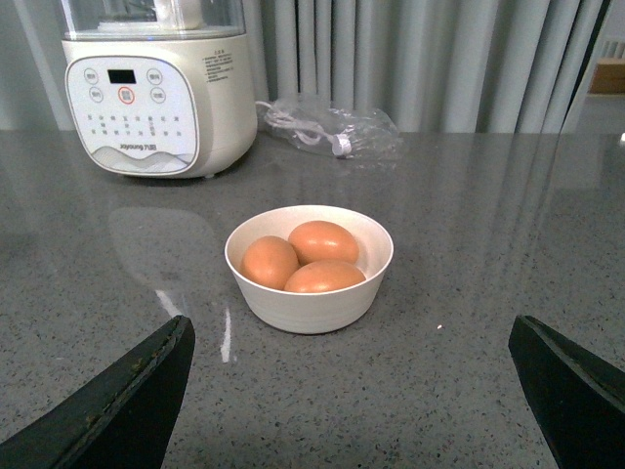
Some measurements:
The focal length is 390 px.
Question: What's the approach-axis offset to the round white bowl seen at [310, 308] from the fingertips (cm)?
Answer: 11.0 centimeters.

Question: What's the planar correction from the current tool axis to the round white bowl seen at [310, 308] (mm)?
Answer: In the gripper frame, pointing the fingers straight at the round white bowl seen at [310, 308] calls for a shift of 11 millimeters left and 86 millimeters down.

